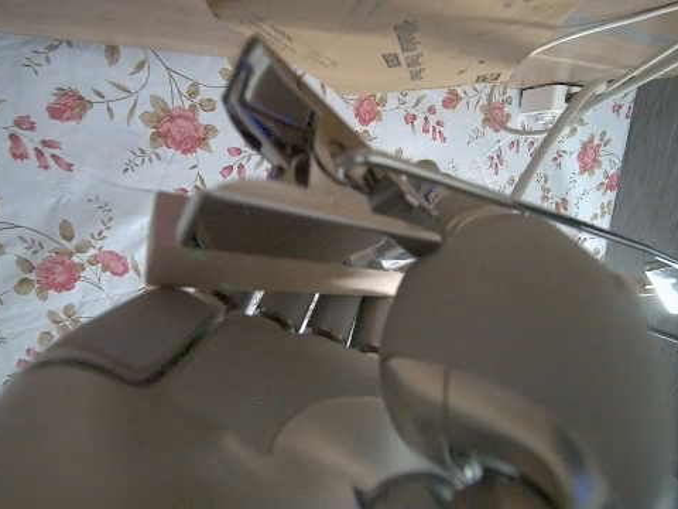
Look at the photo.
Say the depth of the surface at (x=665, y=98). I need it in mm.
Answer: about 1397 millimeters
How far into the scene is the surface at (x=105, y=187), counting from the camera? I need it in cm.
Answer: about 41.8 centimeters
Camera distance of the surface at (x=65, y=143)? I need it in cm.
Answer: about 39.2 centimeters
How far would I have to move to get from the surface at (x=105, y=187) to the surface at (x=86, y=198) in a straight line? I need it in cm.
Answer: about 2.6 centimeters
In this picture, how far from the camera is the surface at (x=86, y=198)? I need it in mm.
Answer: about 413 millimeters
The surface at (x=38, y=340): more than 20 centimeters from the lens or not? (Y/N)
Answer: Y
